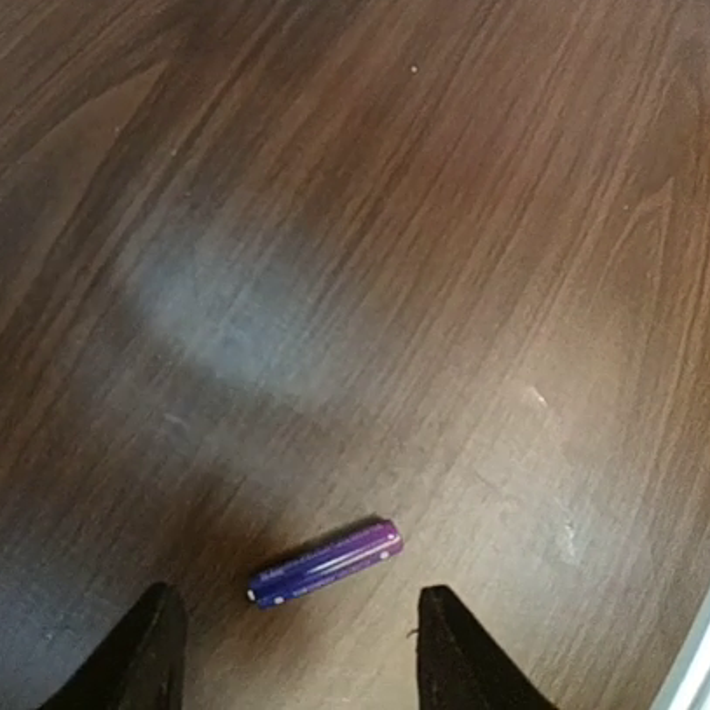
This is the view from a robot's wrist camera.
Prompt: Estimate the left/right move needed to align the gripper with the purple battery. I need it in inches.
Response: About 0.3 in to the right.

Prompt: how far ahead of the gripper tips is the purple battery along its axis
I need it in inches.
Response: Looks like 1.8 in.

